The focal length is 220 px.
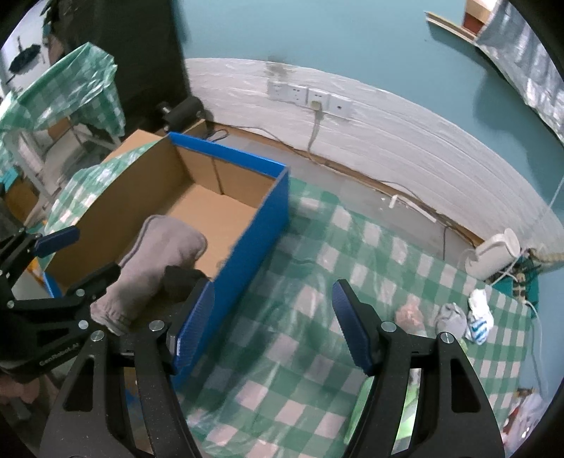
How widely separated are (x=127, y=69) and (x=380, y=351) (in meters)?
1.095

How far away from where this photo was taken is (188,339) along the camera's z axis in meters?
0.074

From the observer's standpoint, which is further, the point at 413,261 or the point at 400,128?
the point at 400,128

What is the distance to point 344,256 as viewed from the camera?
0.962 ft

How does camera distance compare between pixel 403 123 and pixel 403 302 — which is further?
pixel 403 123

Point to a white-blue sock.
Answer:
(480, 318)

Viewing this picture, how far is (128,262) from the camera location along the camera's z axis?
0.258 meters

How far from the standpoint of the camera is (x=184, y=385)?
205 millimetres

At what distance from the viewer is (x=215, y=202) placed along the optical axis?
1.193ft

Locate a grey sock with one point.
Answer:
(451, 318)

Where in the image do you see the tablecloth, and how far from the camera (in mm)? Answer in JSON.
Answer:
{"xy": [317, 267], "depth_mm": 278}

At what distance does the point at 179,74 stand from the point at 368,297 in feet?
3.930

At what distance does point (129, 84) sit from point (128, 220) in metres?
0.793

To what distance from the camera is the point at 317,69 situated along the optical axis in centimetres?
59.5

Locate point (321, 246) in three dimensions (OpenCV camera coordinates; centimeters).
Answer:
(6.7, 2.6, 29.3)

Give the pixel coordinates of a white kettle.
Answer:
(493, 259)

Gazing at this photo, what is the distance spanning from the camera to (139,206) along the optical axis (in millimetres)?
315

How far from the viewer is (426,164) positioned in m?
0.631

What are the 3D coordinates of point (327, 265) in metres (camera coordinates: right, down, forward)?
(0.074, 0.051, 0.283)

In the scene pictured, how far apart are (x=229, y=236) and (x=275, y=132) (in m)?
0.758
